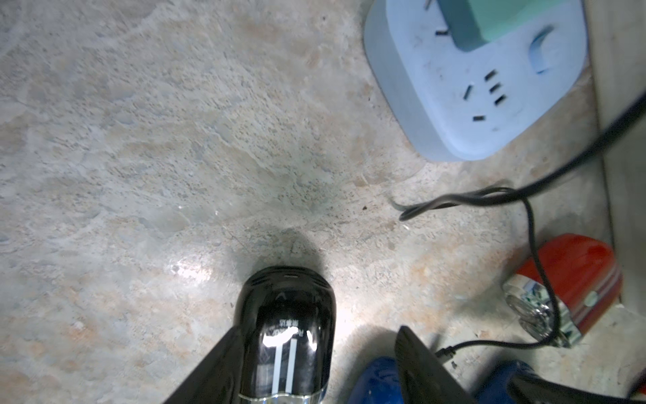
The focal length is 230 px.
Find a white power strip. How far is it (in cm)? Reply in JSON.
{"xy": [465, 100], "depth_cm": 10.9}
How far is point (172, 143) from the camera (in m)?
0.117
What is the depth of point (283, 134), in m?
0.125
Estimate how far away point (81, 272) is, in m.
0.119
